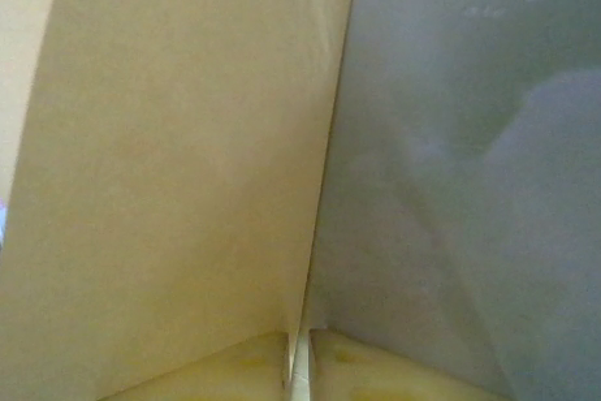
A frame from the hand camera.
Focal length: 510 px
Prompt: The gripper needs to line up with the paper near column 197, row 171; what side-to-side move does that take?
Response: Left by 14 mm

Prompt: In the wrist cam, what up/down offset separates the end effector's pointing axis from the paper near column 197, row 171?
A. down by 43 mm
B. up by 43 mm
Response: B

